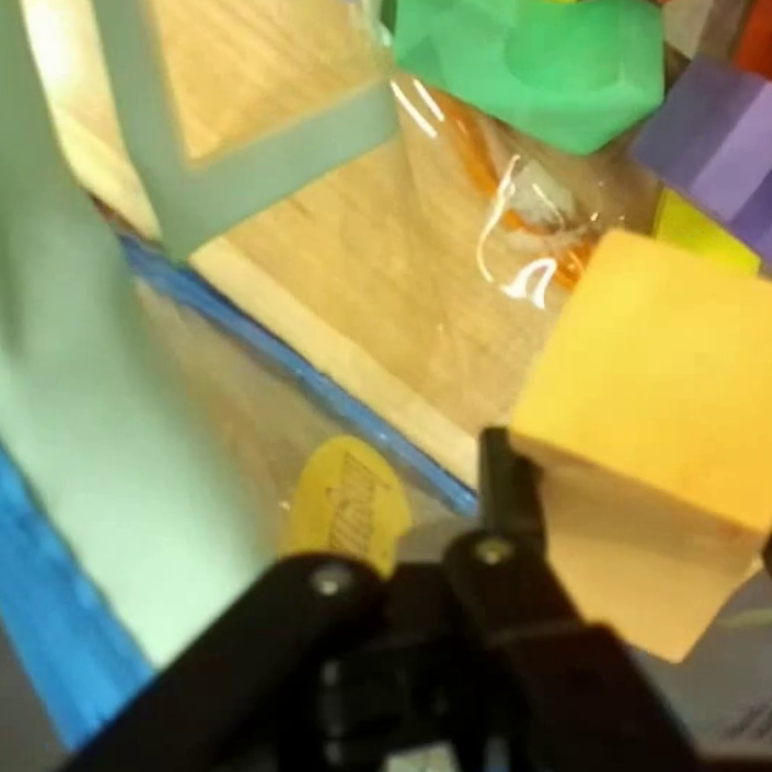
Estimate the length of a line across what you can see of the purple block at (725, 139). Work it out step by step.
Physical span ≈ 3.8 cm
Opposite edges: (666, 94), (768, 172)
Span in pixels = sqrt((768 - 666)^2 + (172 - 94)^2) = 128 px
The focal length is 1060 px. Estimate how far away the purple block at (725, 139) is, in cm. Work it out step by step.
Distance = focal length * physical span / span in pixels = 1060 * 3.8 / 128 = 31.5 cm
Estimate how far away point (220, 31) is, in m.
0.371
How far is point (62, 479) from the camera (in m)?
0.166
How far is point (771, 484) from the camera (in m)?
0.138
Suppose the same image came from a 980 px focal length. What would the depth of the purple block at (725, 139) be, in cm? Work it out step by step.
Distance = focal length * physical span / span in pixels = 980 * 3.8 / 128 = 29.1 cm
